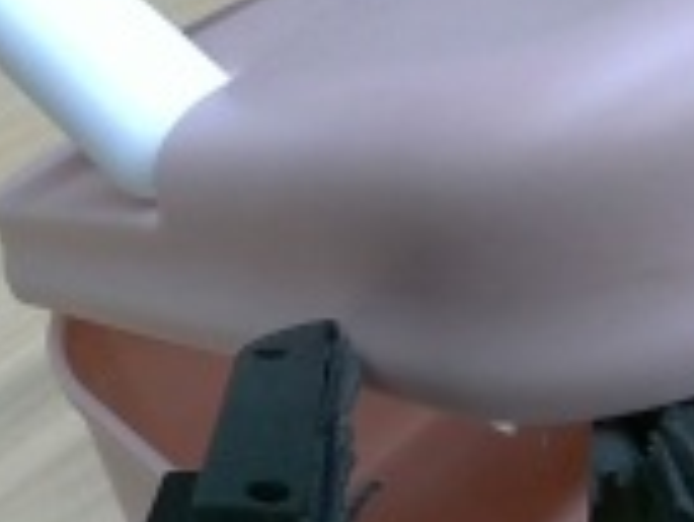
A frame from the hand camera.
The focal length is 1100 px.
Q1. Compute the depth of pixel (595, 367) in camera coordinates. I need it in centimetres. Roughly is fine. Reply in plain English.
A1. Close to 9 cm.

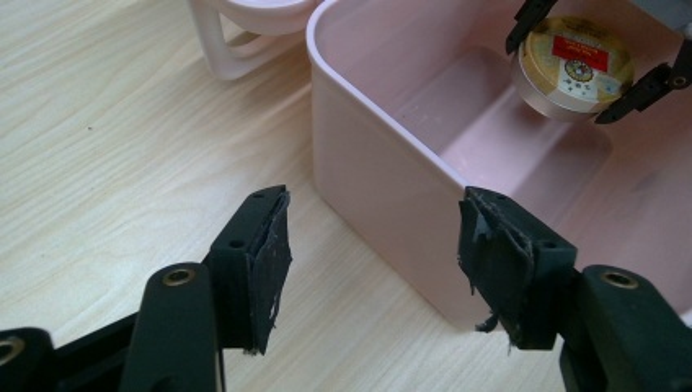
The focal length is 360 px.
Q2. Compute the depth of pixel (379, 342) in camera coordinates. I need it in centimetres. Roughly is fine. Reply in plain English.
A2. Close to 21 cm.

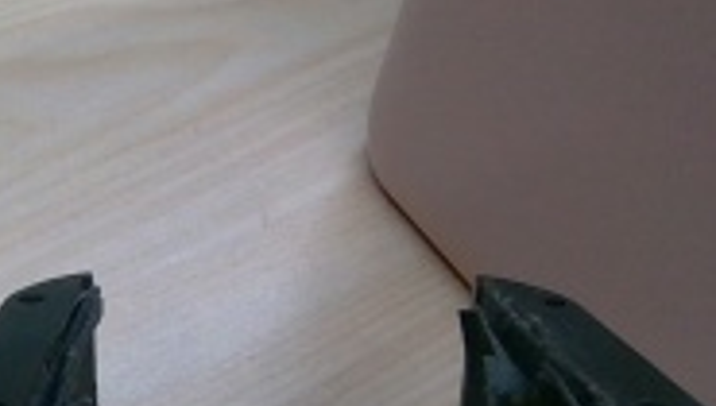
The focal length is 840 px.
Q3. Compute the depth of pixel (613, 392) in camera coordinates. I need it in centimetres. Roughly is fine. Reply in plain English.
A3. Close to 8 cm.

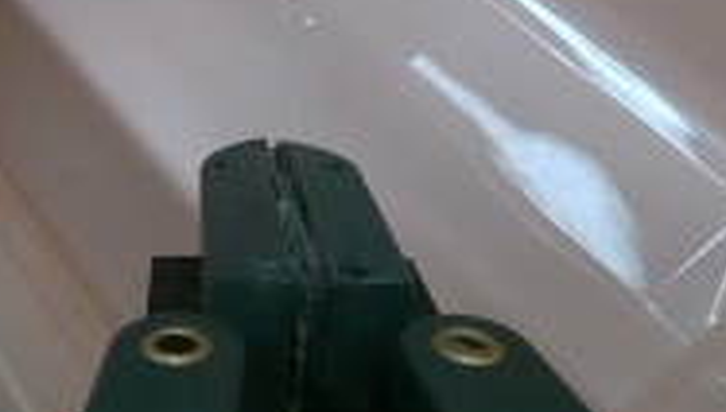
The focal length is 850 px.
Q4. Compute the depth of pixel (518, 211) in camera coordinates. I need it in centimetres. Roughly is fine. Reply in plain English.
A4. Close to 21 cm.

